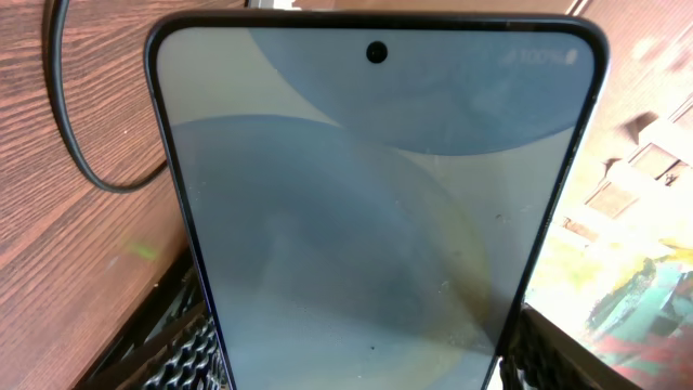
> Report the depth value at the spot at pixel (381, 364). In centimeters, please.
9
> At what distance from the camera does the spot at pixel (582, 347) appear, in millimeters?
66
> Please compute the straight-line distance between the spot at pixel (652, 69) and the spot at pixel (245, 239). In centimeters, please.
91
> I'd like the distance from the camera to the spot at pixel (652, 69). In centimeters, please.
69
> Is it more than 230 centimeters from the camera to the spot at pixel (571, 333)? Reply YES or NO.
NO
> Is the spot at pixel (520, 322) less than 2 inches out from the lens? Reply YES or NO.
NO
